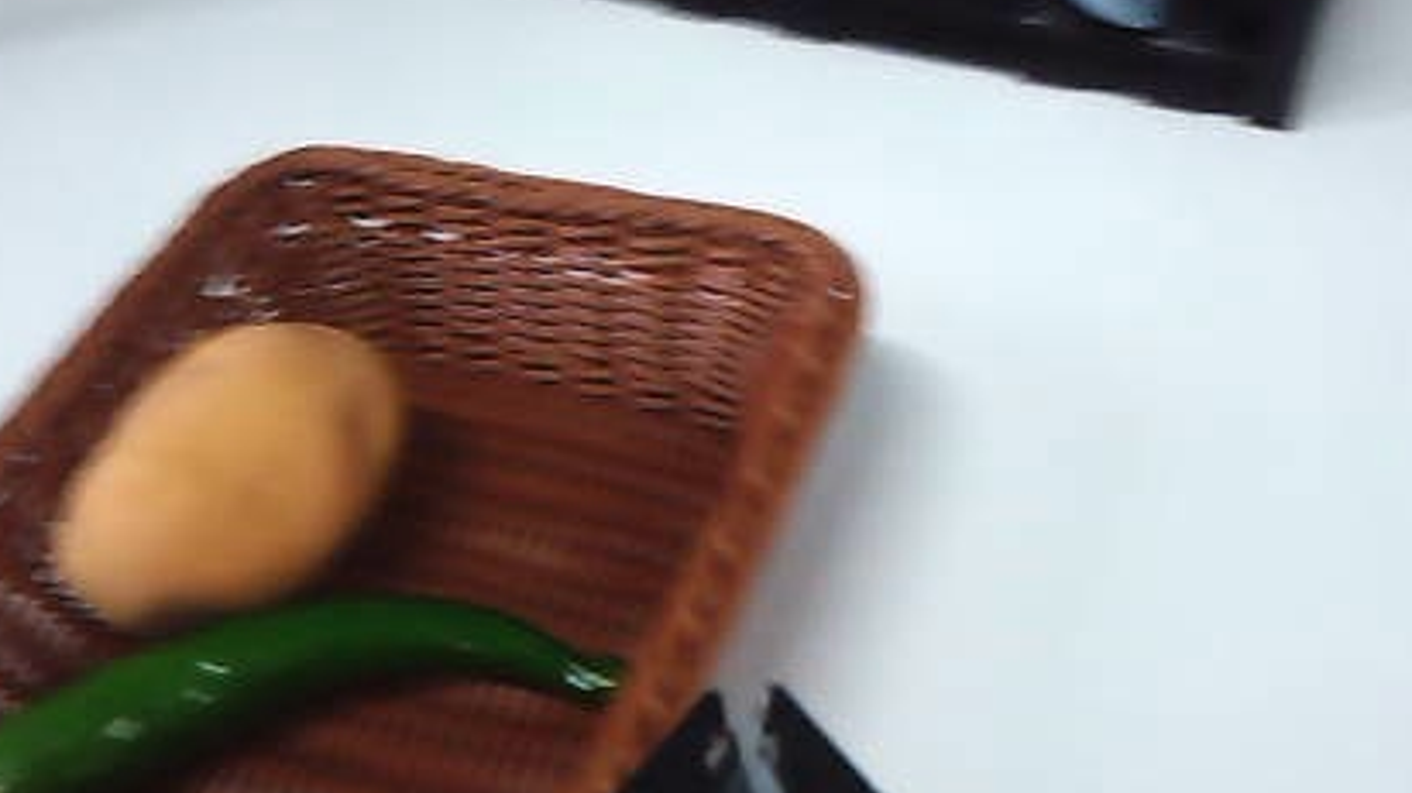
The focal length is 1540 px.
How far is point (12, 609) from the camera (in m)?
0.372
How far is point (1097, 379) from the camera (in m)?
0.459
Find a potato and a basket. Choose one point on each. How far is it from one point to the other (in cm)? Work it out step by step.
Potato: pixel (242, 465), depth ≈ 35.1 cm
Basket: pixel (623, 362), depth ≈ 44.0 cm
Offset across the image ≈ 8.4 cm
Depth offset = 44.0 − 35.1 = 8.9 cm
Straight-line distance = √(offset across the image² + depth offset²) = √(8.4² + 8.9²) = 12.2 cm
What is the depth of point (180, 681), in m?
0.347
